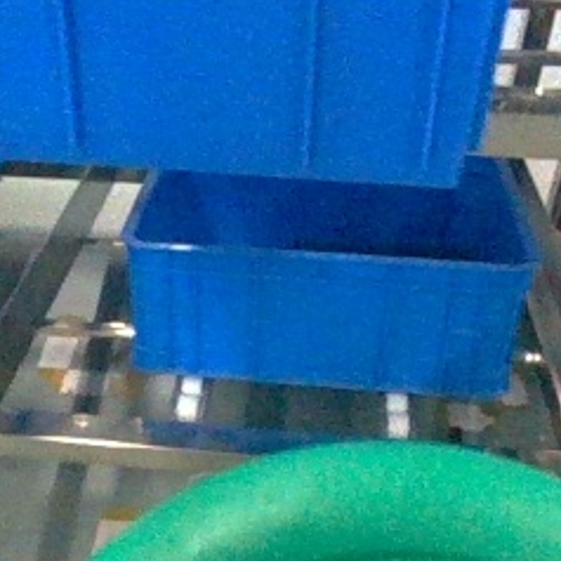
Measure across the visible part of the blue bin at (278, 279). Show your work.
True size ≈ 41.4 cm
Edge pixels: (130, 279), (531, 279)
Size in pixels = 531 − 130 = 401 px
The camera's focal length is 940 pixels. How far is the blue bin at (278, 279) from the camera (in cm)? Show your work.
Distance = focal length × true size ÷ size in pixels = 940 × 41.4 ÷ 401 = 97.0 cm
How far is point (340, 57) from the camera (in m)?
0.51
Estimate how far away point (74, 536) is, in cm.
124.2
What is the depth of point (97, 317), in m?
1.51
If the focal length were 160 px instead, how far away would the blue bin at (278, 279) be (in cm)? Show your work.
Distance = focal length × true size ÷ size in pixels = 160 × 41.4 ÷ 401 = 16.5 cm
